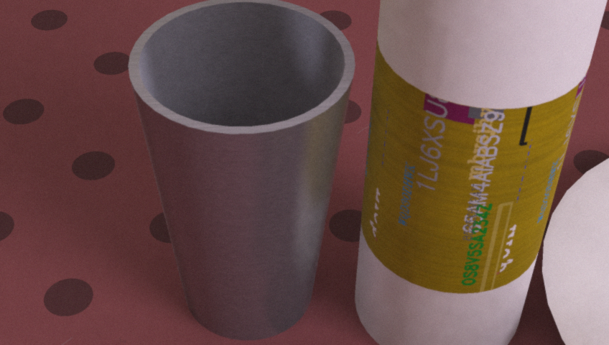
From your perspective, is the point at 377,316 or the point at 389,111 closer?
the point at 389,111

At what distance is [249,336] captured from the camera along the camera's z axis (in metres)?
0.341

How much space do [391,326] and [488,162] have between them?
0.085 metres

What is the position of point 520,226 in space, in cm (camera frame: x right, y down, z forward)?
(6.4, 1.6, 29.3)

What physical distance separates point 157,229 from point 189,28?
10.0 cm

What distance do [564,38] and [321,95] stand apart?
0.092 m

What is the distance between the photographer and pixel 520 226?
0.293 m

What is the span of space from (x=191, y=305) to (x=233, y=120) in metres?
0.067

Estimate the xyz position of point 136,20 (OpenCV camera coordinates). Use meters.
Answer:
(-0.083, -0.075, 0.482)

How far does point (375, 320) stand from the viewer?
1.107 feet

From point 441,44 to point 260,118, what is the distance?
0.102 meters

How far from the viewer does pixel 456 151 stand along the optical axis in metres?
0.269

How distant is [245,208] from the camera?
28.8 centimetres

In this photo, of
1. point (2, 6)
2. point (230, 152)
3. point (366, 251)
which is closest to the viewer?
point (230, 152)

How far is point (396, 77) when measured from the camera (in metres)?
0.267

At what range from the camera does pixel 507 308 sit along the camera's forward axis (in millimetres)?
323

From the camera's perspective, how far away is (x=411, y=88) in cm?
26.4

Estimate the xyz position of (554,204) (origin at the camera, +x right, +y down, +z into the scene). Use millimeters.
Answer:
(100, 13, 395)

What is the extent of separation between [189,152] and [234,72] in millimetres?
59

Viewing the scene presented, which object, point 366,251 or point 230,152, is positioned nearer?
point 230,152

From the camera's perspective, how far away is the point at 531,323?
0.351 meters

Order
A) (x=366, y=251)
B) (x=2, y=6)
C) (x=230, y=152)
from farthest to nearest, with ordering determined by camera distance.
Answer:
(x=2, y=6)
(x=366, y=251)
(x=230, y=152)
